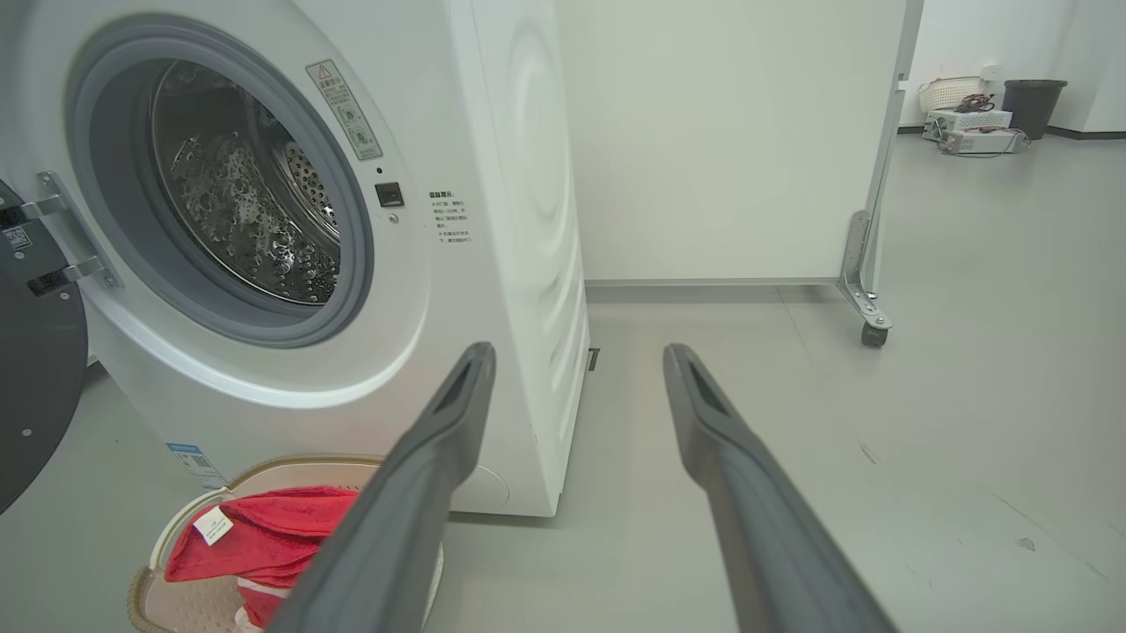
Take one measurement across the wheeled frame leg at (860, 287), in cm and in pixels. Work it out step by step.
True size ≈ 25.6 cm
Edges: (849, 227), (872, 346)
Size in pixels = sqrt((872 - 849)^2 + (346 - 227)^2) = 121 px
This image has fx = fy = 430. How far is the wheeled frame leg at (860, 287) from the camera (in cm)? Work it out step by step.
Distance = focal length * true size / size in pixels = 430 * 25.6 / 121 = 91.0 cm
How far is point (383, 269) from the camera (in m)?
0.415
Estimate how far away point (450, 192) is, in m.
0.345
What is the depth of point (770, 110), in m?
0.793
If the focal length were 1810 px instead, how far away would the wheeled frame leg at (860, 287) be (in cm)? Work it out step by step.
Distance = focal length * true size / size in pixels = 1810 * 25.6 / 121 = 382.9 cm
